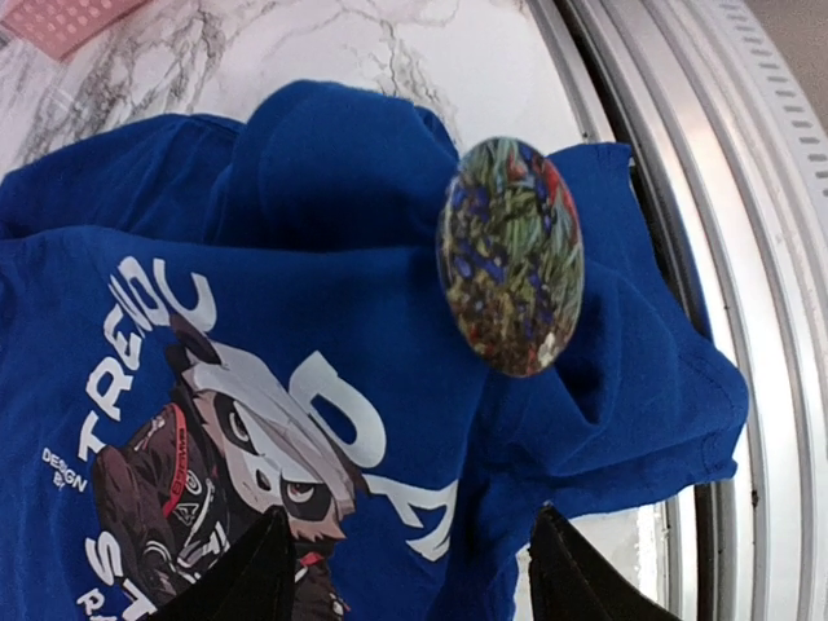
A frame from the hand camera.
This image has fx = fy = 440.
Operator: Horizontal and vertical move so the jaws point at the brooch near column 510, row 256? Answer in cm. Answer in a sentence.
Robot: To center the brooch near column 510, row 256 on the tool axis, the gripper moves 1.6 cm to the right and 6.3 cm up.
Operator: Horizontal and vertical move so the jaws point at the metal rail near column 723, row 196? Answer in cm. Answer in a sentence.
Robot: To center the metal rail near column 723, row 196 on the tool axis, the gripper moves 14.9 cm to the right and 6.2 cm up.
Operator: How far must you still advance to be level with the metal rail near column 723, row 196? Answer in cm. Answer in a sentence.
Robot: The fingertips would draw level with the metal rail near column 723, row 196 after a forward move of 11.4 cm.
Operator: what's the forward distance to the brooch near column 510, row 256 from the fingertips along the tool axis
Answer in cm. Answer in a sentence.
Robot: Only counting the approach direction, the brooch near column 510, row 256 is forward of the fingertip plane by 0.7 cm.
